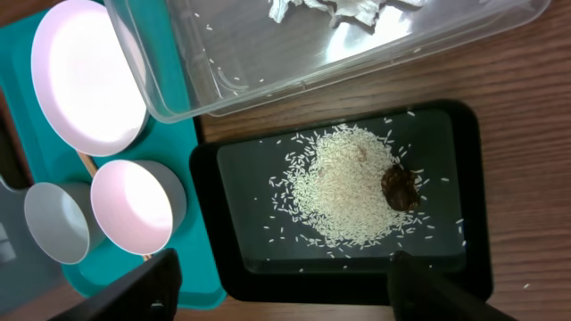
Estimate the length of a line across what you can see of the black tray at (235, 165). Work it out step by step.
True span ≈ 19.0 cm
Opposite edges: (332, 120), (348, 303)
Apparent span = √((348 - 332)² + (303 - 120)²) = 184 px
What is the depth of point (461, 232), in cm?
27.7
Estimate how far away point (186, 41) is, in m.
0.315
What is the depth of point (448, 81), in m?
0.255
